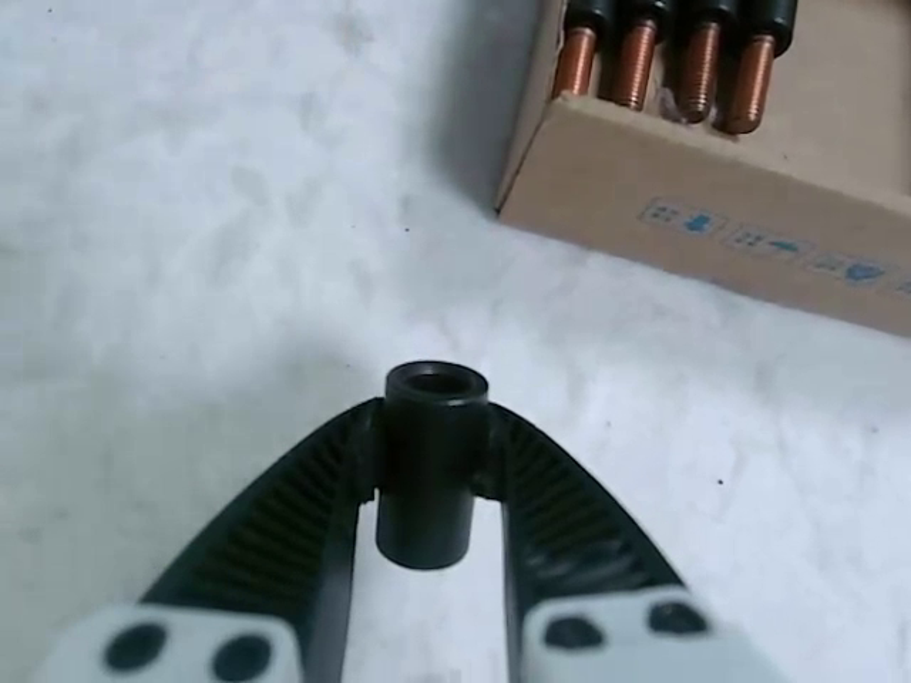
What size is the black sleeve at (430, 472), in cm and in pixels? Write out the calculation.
Physical size ≈ 4.1 cm
Edge pixels: (424, 570), (437, 361)
Apparent size = √((437 − 424)² + (570 − 361)²) = 209 px
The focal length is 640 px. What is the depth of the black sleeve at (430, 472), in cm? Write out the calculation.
Depth = focal length × physical size ÷ apparent size = 640 × 4.1 ÷ 209 = 12.6 cm
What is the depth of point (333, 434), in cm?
11.5
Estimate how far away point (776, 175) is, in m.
0.13
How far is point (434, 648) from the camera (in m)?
0.14
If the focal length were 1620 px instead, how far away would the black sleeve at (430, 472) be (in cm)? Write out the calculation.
Depth = focal length × physical size ÷ apparent size = 1620 × 4.1 ÷ 209 = 31.8 cm
